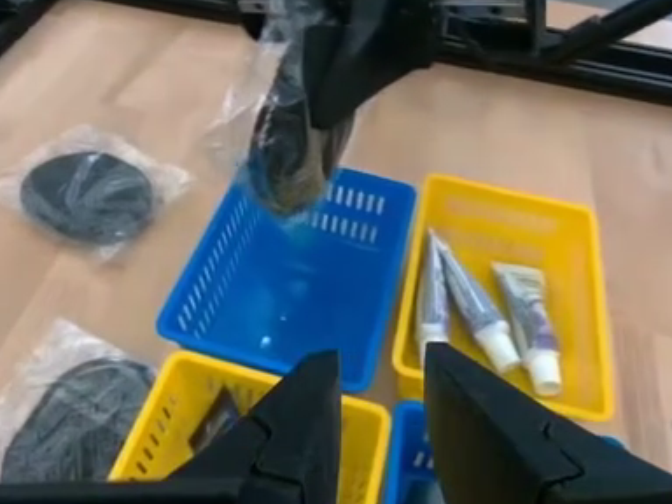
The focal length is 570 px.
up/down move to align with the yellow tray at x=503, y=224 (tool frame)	0.051m down
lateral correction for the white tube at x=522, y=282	Right
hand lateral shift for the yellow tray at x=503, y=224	0.107m right
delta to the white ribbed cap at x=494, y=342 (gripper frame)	0.090m right, 0.106m down, 0.207m forward
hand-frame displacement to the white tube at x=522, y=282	0.119m right, 0.085m down, 0.252m forward
